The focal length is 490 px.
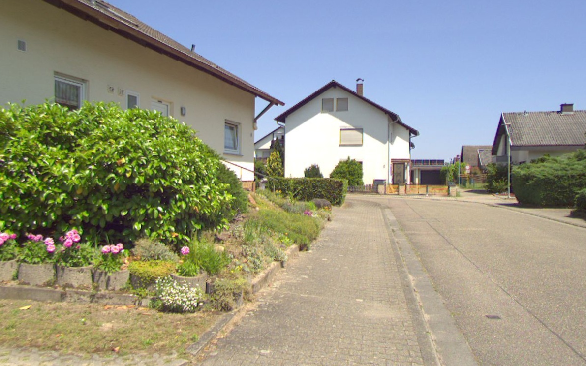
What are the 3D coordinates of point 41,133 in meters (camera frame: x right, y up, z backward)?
(-3.11, 0.59, -5.82)

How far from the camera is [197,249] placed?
6.06 metres

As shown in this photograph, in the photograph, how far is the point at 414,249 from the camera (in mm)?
10480

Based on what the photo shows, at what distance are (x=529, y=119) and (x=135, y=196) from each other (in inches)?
1760

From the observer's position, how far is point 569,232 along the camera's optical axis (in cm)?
1355

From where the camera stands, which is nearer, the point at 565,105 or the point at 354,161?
the point at 354,161

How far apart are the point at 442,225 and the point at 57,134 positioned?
477 inches

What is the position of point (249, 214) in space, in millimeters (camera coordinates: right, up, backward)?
(-841, -580, -9266)

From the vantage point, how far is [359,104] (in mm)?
42608

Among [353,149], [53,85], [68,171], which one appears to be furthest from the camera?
[353,149]

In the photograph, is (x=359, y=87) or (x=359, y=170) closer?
(x=359, y=170)

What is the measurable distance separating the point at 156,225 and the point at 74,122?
1.87 m

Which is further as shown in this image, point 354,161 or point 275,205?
point 354,161

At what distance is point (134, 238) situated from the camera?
18.3 feet

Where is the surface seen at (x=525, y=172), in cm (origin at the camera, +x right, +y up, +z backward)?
(1194, 52, -2609)

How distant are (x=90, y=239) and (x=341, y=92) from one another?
38974 millimetres

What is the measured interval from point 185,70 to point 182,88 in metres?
0.56

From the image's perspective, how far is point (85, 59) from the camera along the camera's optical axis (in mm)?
9660

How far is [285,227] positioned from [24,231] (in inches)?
201

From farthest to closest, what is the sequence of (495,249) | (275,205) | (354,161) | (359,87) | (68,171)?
(359,87)
(354,161)
(275,205)
(495,249)
(68,171)

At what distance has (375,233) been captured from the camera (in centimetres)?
1277

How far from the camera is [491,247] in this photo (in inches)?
416

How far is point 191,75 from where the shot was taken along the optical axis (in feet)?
45.5
